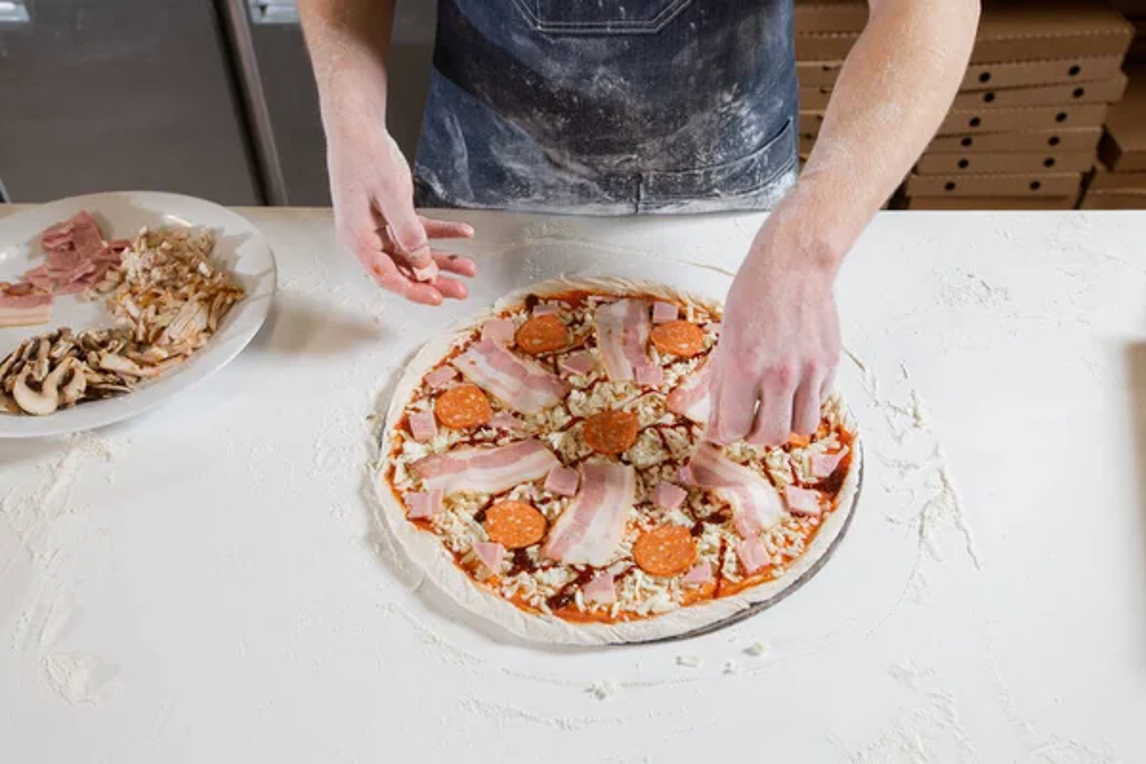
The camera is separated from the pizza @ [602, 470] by 981 mm.
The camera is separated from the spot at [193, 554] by 950 mm.
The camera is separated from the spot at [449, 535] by 952 mm.
